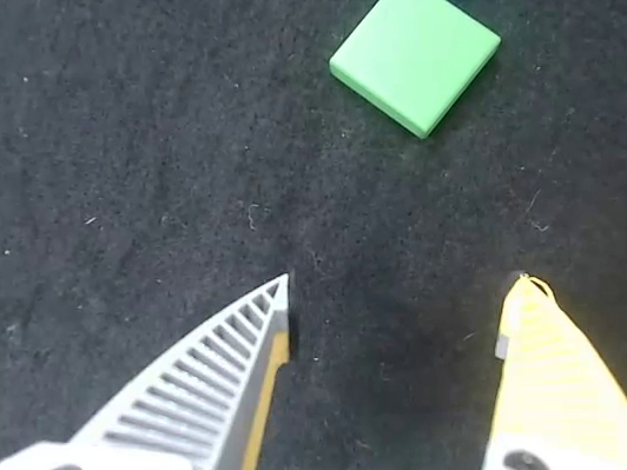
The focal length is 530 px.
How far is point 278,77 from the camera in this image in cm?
16.3

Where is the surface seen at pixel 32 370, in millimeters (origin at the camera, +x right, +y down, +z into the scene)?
(-83, 40, 161)

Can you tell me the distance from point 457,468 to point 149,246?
0.348 ft

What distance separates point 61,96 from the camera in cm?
17.1

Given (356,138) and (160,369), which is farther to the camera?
(356,138)

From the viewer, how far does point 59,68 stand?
172mm

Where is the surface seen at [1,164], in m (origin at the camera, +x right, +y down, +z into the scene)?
(-0.098, -0.022, 0.170)

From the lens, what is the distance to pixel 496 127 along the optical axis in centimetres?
15.4

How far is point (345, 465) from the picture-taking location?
14.8 cm

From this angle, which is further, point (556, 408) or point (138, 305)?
point (138, 305)

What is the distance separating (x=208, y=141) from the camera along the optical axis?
16.3 cm

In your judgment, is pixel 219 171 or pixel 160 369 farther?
pixel 219 171

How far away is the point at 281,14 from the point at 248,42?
0.014 metres

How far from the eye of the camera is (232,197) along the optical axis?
0.160 meters

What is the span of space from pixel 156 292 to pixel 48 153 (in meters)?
0.057

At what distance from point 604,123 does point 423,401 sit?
0.093m

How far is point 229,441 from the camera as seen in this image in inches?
3.47

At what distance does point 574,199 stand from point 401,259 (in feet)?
0.167

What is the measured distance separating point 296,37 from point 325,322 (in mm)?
87

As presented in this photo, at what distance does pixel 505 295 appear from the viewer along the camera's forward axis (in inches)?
5.82

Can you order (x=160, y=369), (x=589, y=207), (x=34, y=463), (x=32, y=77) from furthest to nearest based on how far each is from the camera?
(x=32, y=77) > (x=589, y=207) > (x=160, y=369) > (x=34, y=463)

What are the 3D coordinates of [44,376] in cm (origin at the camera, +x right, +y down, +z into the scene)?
(-7.9, 4.1, 16.1)

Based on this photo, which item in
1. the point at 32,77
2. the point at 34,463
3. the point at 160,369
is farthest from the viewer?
the point at 32,77
